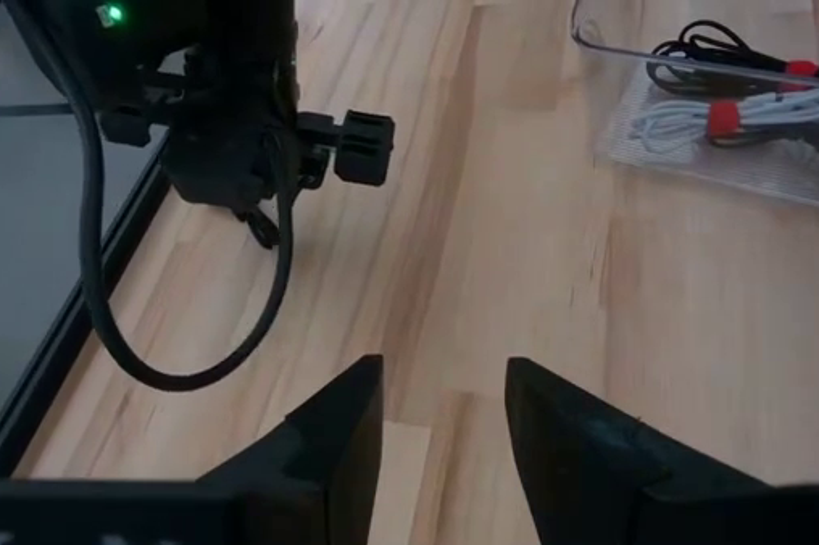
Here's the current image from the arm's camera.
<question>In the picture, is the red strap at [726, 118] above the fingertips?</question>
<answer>Yes</answer>
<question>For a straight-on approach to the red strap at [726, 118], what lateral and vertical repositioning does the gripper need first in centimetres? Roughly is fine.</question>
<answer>Right: 20 cm / up: 5 cm</answer>
